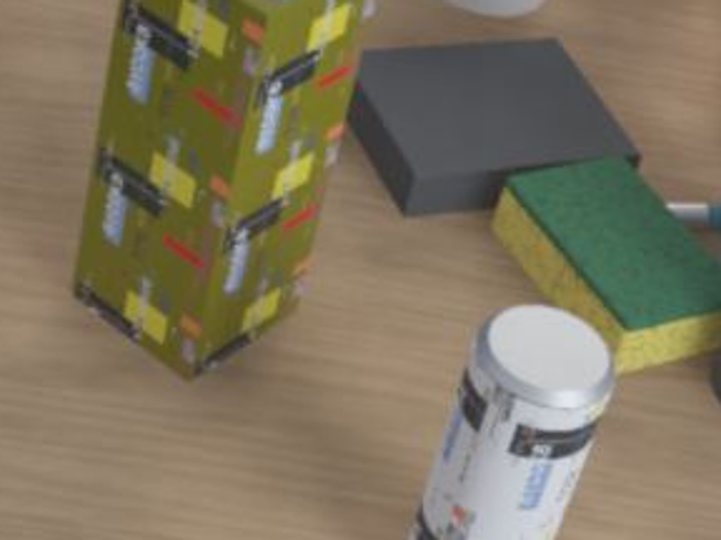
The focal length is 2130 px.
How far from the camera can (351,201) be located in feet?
3.41

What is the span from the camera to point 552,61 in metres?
1.12

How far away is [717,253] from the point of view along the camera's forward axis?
1.04m

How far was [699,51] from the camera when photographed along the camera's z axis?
47.48 inches

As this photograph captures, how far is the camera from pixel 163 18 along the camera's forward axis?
0.83m

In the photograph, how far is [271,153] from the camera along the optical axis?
33.89 inches

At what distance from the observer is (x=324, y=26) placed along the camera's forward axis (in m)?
0.83
